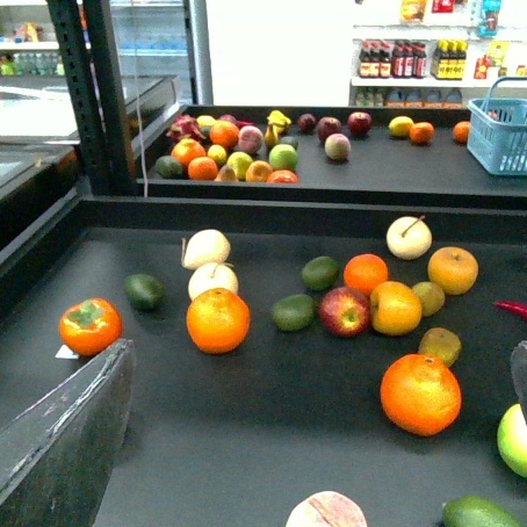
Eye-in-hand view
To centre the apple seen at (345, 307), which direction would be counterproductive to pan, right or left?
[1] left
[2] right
[1]

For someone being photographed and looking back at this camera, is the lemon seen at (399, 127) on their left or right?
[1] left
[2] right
[1]

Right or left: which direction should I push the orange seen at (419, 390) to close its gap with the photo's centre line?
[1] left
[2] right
[1]

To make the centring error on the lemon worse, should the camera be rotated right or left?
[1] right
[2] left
[2]

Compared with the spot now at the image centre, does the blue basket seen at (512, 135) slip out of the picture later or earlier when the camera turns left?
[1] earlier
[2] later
[1]

